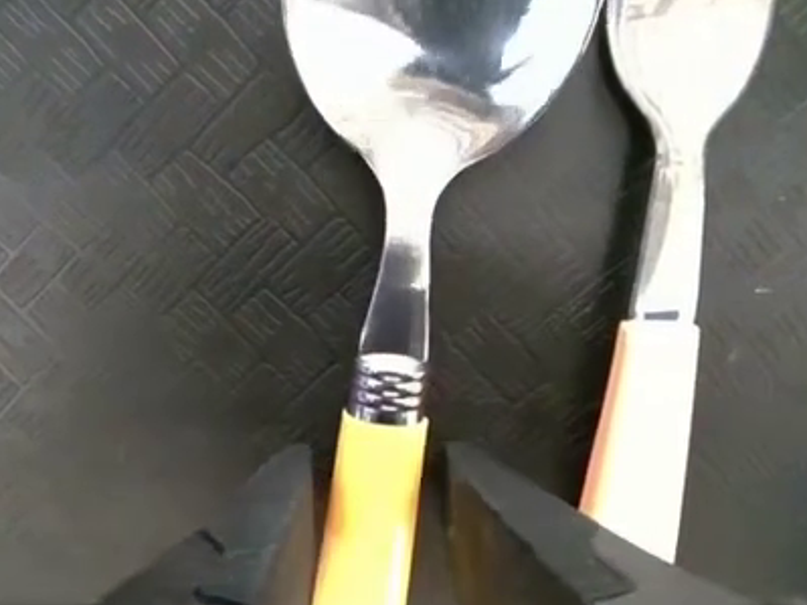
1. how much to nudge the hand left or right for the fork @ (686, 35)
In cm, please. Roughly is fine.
4 centimeters to the right or so.
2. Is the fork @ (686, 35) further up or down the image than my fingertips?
The fork @ (686, 35) is further up in the image.
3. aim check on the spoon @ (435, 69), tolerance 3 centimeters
No.
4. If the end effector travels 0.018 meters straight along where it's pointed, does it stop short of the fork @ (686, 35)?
No.
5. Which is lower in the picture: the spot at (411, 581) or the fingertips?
In the picture, the spot at (411, 581) appears lower than the fingertips.
